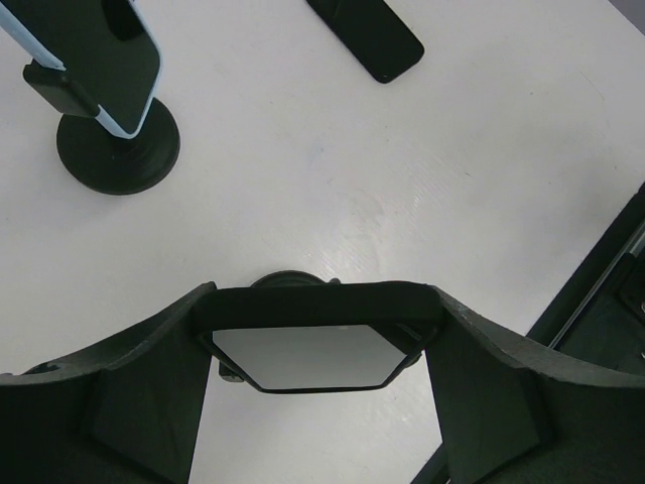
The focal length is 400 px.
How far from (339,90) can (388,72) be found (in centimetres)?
6.4

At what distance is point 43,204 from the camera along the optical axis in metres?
0.368

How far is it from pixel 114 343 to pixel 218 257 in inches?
11.90

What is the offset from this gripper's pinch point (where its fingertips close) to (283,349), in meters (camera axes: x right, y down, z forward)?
(-0.012, 0.017, -0.015)

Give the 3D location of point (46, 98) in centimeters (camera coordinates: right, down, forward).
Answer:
(-15.3, -8.2, 21.5)

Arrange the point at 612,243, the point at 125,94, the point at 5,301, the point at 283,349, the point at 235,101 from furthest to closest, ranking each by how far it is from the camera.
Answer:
the point at 612,243, the point at 235,101, the point at 5,301, the point at 125,94, the point at 283,349

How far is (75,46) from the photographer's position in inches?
8.17

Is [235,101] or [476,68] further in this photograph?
[476,68]

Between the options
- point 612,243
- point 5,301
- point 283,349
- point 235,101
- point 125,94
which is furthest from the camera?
point 612,243

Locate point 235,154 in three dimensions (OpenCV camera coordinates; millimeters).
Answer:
(-93, -97, 412)

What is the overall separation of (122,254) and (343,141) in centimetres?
25.4

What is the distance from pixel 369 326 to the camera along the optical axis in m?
0.112

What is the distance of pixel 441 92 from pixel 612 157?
9.41 inches

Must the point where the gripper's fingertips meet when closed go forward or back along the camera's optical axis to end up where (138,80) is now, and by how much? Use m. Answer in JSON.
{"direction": "forward", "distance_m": 0.119}

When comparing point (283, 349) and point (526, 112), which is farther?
point (526, 112)

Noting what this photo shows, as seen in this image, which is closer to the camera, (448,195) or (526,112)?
(448,195)

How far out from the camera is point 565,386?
60 mm

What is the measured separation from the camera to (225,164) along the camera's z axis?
0.408m

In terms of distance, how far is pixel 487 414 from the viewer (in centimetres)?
8.8

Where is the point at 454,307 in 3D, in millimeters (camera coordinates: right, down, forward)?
(39, 18, 118)

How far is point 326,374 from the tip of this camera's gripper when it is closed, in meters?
0.055

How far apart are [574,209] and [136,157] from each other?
495mm

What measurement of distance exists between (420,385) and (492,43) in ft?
1.421

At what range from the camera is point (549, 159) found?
0.483m

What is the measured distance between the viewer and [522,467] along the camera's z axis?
0.244 ft

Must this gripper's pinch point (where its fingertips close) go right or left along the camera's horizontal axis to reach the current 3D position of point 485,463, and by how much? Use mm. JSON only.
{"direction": "right", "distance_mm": 38}

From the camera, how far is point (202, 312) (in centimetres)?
11.3
